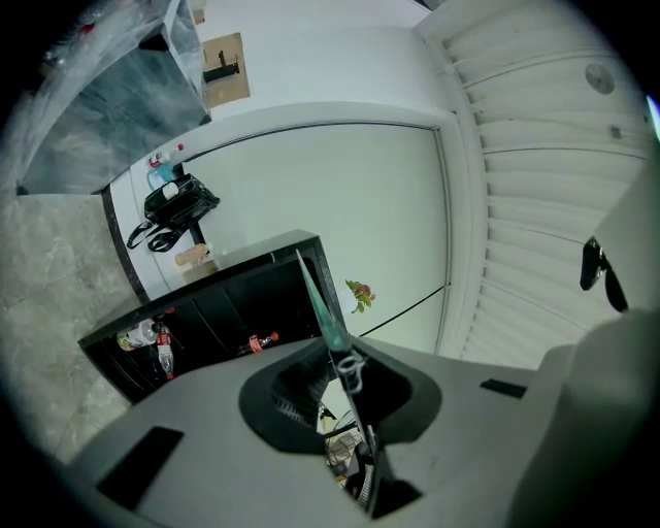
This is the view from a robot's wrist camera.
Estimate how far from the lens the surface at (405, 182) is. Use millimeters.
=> It's about 1151 millimeters away.
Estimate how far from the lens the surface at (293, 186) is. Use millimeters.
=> It's about 884 millimeters away.
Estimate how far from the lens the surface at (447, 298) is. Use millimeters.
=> It's about 1793 millimeters away.
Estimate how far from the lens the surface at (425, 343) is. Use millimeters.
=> It's about 1983 millimeters away.
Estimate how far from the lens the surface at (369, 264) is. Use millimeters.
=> It's about 1220 millimeters away.
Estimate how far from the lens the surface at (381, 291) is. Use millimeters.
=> It's about 1342 millimeters away.
